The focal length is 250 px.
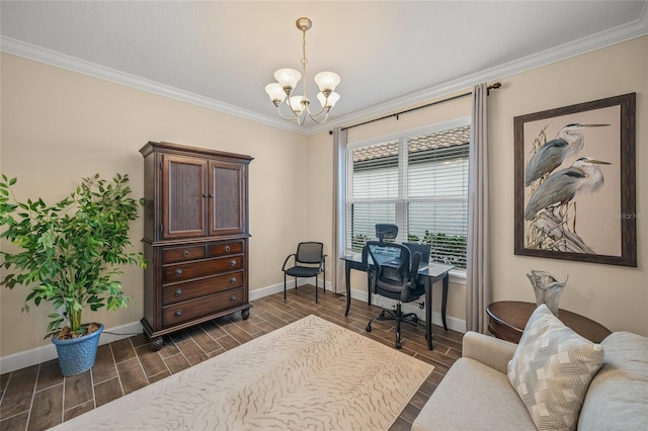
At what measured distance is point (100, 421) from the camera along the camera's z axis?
1663 mm

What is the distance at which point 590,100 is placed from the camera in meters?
2.17

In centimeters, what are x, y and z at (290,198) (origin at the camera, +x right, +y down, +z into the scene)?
(-60, -30, 443)

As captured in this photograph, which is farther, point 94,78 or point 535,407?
point 94,78

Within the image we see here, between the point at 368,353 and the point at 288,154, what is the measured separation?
328 centimetres

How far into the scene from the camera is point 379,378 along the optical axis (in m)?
2.07

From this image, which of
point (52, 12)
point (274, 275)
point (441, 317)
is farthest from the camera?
point (274, 275)

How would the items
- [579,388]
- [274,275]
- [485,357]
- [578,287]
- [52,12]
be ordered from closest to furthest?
[579,388] < [485,357] < [52,12] < [578,287] < [274,275]

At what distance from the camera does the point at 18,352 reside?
2229 millimetres

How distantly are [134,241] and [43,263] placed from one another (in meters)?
0.87

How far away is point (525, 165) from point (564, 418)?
2.19m

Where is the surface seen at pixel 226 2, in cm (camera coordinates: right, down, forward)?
(-70, -152, 178)

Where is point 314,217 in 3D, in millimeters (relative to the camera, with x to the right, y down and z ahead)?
(-177, 28, 4578)

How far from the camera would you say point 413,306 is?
10.7 ft

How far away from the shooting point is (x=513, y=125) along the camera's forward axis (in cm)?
253

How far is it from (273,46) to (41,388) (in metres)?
3.43

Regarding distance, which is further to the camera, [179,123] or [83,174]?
[179,123]

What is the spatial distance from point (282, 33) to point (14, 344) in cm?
360

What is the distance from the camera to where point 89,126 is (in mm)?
2553

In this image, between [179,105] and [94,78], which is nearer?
[94,78]

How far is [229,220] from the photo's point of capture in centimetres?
306

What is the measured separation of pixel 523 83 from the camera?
2502mm

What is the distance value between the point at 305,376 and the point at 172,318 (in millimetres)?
1543
